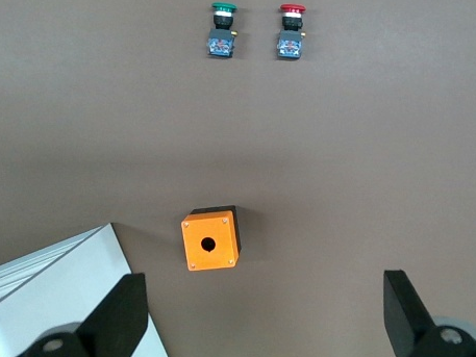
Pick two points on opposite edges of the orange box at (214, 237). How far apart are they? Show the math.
Real size ≈ 8.0 cm
Endpoints: (185, 241), (239, 235)
Apparent size = √((239 − 185)² + (241 − 235)²) = 54 px
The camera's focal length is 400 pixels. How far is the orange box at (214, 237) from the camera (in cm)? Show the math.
Distance from the camera = focal length × real size / apparent size = 400 × 8.0 / 54 = 59.3 cm
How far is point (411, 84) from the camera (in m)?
0.627
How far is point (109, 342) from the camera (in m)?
0.119
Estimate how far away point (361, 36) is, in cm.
62.2
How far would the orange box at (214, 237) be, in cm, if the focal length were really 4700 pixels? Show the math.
Distance from the camera = focal length × real size / apparent size = 4700 × 8.0 / 54 = 696.3 cm
